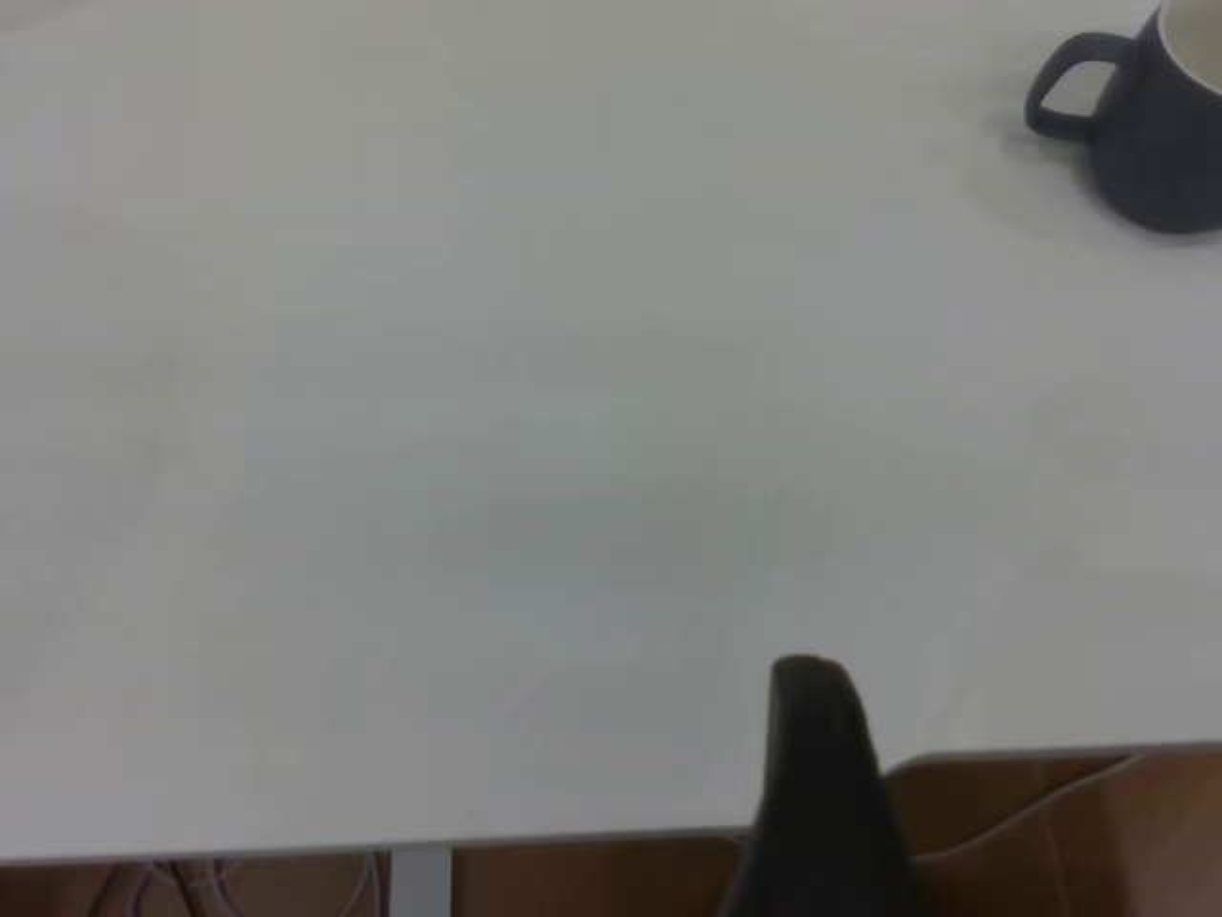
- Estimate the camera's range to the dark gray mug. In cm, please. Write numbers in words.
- Fifty-one centimetres.
